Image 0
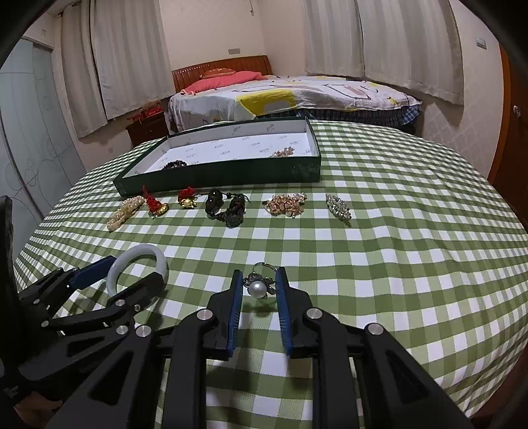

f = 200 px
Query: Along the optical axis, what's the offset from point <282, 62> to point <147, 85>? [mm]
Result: -325 mm.
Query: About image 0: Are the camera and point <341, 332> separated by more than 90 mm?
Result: No.
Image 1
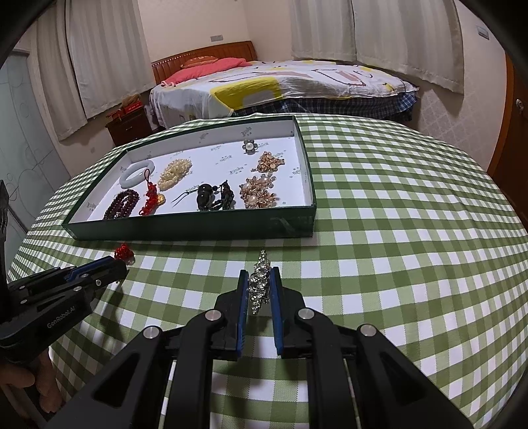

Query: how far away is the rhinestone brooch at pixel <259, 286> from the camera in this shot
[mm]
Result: 113 mm.
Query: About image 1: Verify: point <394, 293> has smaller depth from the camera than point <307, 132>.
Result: Yes.
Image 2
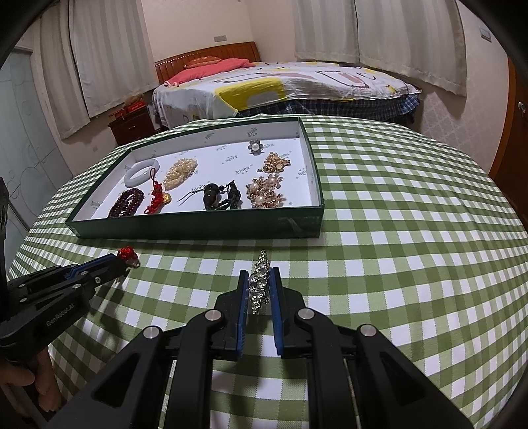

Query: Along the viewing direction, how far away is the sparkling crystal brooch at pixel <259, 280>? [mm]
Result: 116 mm.
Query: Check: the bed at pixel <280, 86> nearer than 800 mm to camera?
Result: Yes.
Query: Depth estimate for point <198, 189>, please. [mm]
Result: 235 mm.
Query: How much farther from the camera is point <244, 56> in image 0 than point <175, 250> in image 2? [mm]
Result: 1895 mm.
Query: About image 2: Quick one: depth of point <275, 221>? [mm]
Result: 151 mm.
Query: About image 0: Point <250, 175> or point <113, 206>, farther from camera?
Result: Point <113, 206>.
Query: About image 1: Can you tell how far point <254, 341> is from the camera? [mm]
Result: 114 mm.
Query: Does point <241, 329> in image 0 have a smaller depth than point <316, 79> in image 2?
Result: Yes.
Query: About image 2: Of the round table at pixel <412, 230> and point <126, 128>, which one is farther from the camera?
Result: Point <126, 128>.
